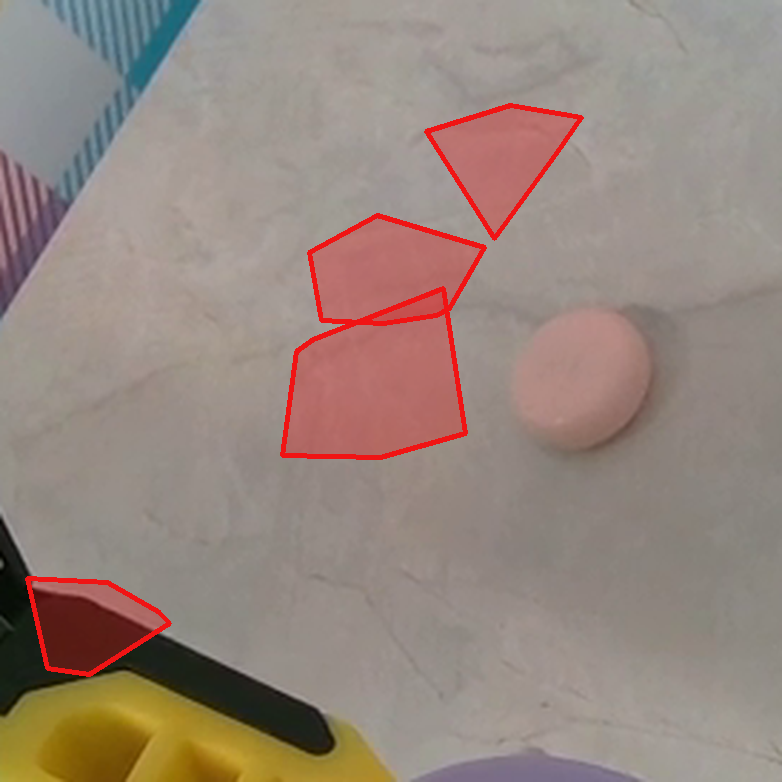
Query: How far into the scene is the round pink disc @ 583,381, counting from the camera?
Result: 36.7 centimeters
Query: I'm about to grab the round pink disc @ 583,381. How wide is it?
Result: 5.0 centimeters
